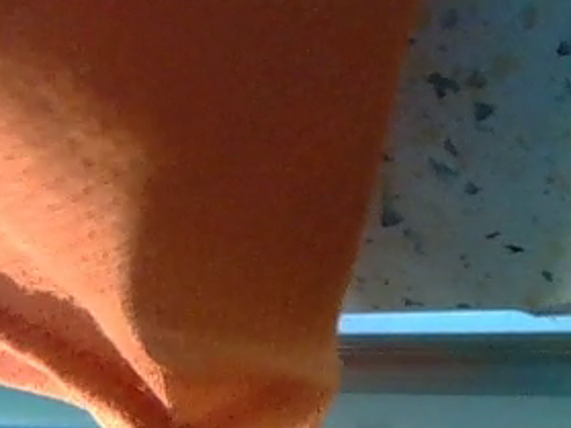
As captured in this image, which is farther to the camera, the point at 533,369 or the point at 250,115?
the point at 533,369

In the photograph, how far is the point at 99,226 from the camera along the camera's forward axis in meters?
0.079

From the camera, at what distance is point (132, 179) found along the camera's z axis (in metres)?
0.075

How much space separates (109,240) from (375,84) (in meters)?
0.030

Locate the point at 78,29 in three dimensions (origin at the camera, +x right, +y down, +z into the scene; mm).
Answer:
(-18, -16, 68)

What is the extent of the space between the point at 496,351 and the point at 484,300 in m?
0.025

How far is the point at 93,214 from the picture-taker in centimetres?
7.8

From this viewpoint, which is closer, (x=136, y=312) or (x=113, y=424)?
(x=136, y=312)

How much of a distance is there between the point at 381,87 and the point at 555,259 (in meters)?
0.028

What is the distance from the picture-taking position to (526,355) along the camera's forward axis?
0.109 m

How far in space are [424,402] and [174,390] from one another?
0.122 feet

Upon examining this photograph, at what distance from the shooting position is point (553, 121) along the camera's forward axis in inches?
2.92

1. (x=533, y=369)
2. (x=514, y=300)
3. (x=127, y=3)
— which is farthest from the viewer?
(x=533, y=369)

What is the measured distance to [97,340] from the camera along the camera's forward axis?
0.338 feet

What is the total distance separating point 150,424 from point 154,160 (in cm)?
4.3

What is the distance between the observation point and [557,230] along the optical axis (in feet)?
0.267

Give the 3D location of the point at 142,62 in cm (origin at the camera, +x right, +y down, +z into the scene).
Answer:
(-1.2, -1.3, 7.0)

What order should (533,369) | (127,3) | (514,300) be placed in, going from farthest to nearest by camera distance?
(533,369)
(514,300)
(127,3)

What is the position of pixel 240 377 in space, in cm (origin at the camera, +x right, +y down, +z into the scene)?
(-0.5, 1.8, 9.1)

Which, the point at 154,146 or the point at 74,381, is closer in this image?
the point at 154,146

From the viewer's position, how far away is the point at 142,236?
0.079 meters

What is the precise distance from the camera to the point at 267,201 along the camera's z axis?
78 mm
